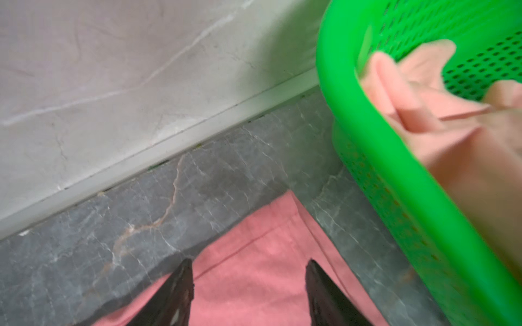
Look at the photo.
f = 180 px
Measure how far the pink cloth @ (249, 268) is from the gripper's fingertips. Round it. Say it as you would aloud.
Answer:
Six centimetres
